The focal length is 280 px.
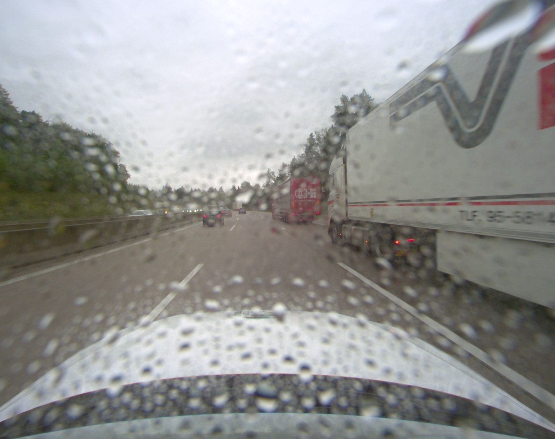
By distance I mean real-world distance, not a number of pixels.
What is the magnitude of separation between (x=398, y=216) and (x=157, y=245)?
950 centimetres

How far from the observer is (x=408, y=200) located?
6.12 m

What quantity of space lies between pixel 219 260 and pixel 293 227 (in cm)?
1492

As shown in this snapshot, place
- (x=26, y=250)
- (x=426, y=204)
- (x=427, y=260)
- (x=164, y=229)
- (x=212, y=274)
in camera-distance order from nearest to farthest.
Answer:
(x=427, y=260), (x=426, y=204), (x=212, y=274), (x=26, y=250), (x=164, y=229)

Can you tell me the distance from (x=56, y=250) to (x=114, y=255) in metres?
1.85

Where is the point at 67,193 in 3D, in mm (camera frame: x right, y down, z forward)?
(-41477, -5052, 50717)

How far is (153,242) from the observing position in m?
12.7

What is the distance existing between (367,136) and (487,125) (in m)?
3.90

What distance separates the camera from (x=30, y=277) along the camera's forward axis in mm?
6118

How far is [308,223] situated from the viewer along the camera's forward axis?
22.8 metres

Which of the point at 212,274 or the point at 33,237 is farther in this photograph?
the point at 33,237

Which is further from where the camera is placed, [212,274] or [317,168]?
[317,168]

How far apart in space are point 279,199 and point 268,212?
4.62ft

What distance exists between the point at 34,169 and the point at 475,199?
58.1m

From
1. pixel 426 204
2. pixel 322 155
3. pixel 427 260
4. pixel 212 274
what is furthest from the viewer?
pixel 322 155

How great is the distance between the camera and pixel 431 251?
6066 millimetres

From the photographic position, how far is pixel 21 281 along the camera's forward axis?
5.73m

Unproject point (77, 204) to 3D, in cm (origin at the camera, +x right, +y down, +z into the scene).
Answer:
(-3604, -256, 4639)

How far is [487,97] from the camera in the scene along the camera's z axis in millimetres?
3995

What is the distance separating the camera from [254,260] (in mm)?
8108

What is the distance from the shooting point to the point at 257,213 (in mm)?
22382

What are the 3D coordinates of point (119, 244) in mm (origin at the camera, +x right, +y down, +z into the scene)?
(-7236, 1133, 12069)

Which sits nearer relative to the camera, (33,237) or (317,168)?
(33,237)
